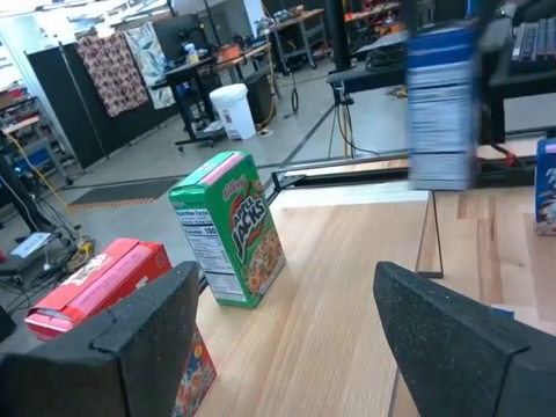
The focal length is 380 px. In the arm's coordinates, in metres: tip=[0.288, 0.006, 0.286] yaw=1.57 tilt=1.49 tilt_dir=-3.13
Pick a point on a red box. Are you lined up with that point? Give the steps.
Red box: pixel (132, 261)
Going straight down, the gripper lands: below the image
Gap right in the image ≈ -0.091 m
Gap up in the image ≈ 0.092 m
Image right, in the arm's axes = (cos(yaw), sin(yaw)) = (cos(1.57), sin(1.57)) = (0.001, 1.000)
Image up, in the arm's axes = (-sin(yaw), cos(yaw)) = (-1.000, 0.001)
Move = gap right * image right + gap up * image up = -0.091 * (0.001, 1.000) + 0.092 * (-1.000, 0.001) = (-0.092, -0.091) m
New position = tip + move = (0.288, 0.006) + (-0.092, -0.091) = (0.196, -0.085) m
Length of the move = sqrt((-0.092)^2 + (-0.091)^2) = 0.129 m
Lined up (within 0.02 m)? 0.129 >= 0.02, so no
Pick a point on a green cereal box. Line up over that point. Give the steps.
Green cereal box: pixel (218, 198)
Going straight down, the gripper lands: below the image
Gap right in the image ≈ -0.049 m
Gap up in the image ≈ 0.181 m
Image right, in the arm's axes = (cos(yaw), sin(yaw)) = (cos(1.57), sin(1.57)) = (0.001, 1.000)
Image up, in the arm's axes = (-sin(yaw), cos(yaw)) = (-1.000, 0.001)
Move = gap right * image right + gap up * image up = -0.049 * (0.001, 1.000) + 0.181 * (-1.000, 0.001) = (-0.181, -0.049) m
New position = tip + move = (0.288, 0.006) + (-0.181, -0.049) = (0.107, -0.043) m
Length of the move = sqrt((-0.181)^2 + (-0.049)^2) = 0.188 m
Lined up before moving (within 0.02 m)? 0.188 >= 0.02, so no
